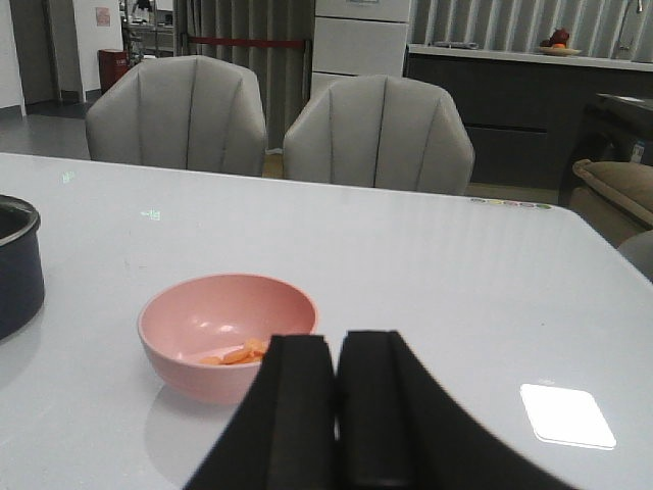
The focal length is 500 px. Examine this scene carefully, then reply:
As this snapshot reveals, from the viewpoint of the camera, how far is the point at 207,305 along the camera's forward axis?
433mm

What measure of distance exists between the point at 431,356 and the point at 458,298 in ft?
0.415

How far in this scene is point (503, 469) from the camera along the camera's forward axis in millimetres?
68

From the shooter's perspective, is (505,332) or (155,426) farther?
(505,332)

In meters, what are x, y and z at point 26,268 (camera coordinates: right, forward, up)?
(-0.258, 0.440, -0.031)

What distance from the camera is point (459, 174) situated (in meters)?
1.230

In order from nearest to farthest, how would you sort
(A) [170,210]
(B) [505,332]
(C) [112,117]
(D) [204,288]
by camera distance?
1. (D) [204,288]
2. (B) [505,332]
3. (A) [170,210]
4. (C) [112,117]

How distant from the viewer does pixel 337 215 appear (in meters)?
0.788

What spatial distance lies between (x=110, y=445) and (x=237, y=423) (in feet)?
1.002

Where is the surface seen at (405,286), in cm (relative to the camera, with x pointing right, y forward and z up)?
(9.5, 58.1, -6.1)

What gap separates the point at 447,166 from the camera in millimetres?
1249

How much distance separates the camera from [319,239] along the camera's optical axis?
69.5cm

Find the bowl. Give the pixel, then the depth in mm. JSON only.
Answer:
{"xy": [227, 333], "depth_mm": 436}

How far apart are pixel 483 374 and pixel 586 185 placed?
136.0 centimetres

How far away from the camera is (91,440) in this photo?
0.340m

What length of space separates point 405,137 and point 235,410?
105.4cm

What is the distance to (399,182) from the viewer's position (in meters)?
1.334

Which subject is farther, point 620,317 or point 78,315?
point 620,317
